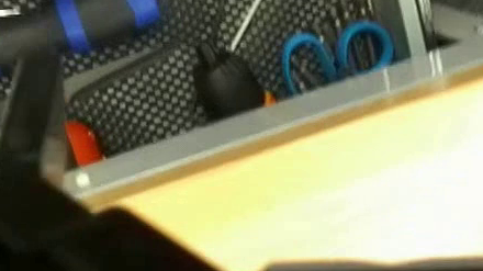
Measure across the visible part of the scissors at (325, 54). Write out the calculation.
True size ~ 7.3 cm
Edge pixels: (281, 67), (389, 36)
Size in pixels = sqrt((389 - 281)**2 + (67 - 36)**2) = 112 px
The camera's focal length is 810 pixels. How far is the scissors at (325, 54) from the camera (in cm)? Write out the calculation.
Distance from the camera = focal length * true size / size in pixels = 810 * 7.3 / 112 = 52.8 cm
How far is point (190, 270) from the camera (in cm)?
8.2
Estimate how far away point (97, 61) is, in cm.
51.2
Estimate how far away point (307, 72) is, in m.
0.530
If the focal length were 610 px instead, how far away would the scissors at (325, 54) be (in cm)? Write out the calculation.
Distance from the camera = focal length * true size / size in pixels = 610 * 7.3 / 112 = 39.8 cm
